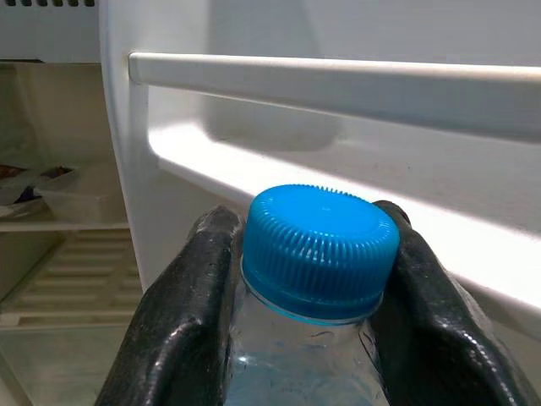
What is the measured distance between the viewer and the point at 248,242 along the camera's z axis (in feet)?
0.223

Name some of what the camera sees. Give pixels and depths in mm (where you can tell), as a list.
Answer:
- water bottle (313, 280)
- blue cap (319, 247): 59 mm

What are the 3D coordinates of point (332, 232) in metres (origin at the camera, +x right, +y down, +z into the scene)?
(0.011, 0.006, 0.061)

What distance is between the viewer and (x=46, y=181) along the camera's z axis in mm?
477

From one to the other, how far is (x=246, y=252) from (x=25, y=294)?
658 millimetres

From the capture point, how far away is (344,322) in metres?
0.063

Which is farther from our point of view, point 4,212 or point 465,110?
point 4,212

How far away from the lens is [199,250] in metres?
0.066

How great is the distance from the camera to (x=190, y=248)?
0.068m

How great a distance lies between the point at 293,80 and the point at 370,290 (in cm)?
7.7

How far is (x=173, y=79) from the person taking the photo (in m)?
0.159

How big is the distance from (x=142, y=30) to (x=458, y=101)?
0.492 ft

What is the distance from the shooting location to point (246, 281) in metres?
0.068

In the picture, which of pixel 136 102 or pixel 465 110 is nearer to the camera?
pixel 465 110

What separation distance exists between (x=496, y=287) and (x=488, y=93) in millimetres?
50

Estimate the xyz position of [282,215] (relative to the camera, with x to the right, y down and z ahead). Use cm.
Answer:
(0.2, 0.3, 6.6)

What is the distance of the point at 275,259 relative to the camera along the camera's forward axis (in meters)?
0.062

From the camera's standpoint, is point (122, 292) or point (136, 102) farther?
point (122, 292)
